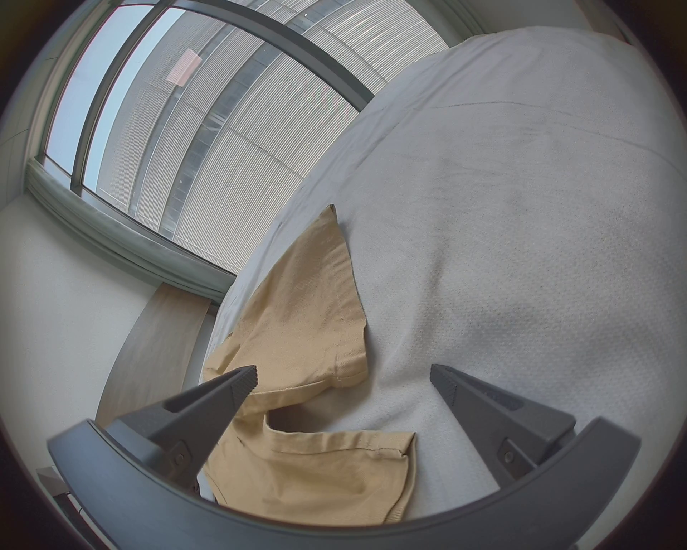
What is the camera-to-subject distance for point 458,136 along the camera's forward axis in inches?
5.66

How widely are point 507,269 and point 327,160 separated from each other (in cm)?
65.9

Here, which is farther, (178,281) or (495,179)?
(178,281)

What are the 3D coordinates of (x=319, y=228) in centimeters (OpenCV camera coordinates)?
(-2.9, -5.9, 22.8)

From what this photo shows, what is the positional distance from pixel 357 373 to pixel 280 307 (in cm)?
14.7

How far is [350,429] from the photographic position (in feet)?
0.334

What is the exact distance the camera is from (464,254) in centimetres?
9.9

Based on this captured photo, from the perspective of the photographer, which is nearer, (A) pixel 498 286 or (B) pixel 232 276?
(A) pixel 498 286

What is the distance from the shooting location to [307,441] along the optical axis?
9.4cm

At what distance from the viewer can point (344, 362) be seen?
11.0 cm

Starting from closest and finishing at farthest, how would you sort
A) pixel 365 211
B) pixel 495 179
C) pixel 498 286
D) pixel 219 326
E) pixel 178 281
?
1. pixel 498 286
2. pixel 495 179
3. pixel 365 211
4. pixel 219 326
5. pixel 178 281

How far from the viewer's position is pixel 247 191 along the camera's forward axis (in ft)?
3.072

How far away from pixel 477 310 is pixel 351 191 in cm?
25.1

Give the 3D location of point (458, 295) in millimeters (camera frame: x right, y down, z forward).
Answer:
(64, 11, 92)

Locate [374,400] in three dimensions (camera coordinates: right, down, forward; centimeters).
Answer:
(2.0, 7.7, 10.0)

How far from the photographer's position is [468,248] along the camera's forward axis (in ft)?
0.323

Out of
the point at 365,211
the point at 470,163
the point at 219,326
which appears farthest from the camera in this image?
the point at 219,326

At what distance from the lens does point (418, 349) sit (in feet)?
0.314

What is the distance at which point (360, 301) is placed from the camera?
15.0cm

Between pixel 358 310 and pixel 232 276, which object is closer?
pixel 358 310

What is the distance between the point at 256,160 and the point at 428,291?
44.09 inches

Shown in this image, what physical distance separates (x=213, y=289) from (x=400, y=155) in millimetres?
1315

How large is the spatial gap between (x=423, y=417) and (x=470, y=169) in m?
0.174
